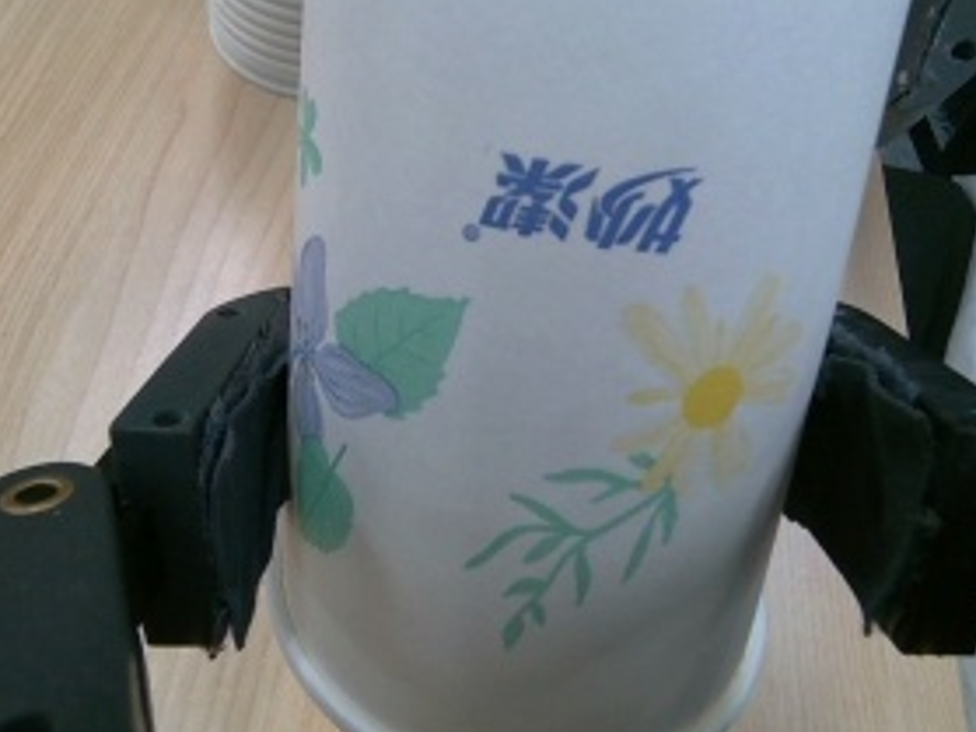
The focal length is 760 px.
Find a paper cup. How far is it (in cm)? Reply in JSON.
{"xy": [596, 78], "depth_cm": 5.8}
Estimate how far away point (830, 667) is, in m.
0.197
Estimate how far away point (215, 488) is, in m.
0.074
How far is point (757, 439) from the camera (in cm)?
7.5
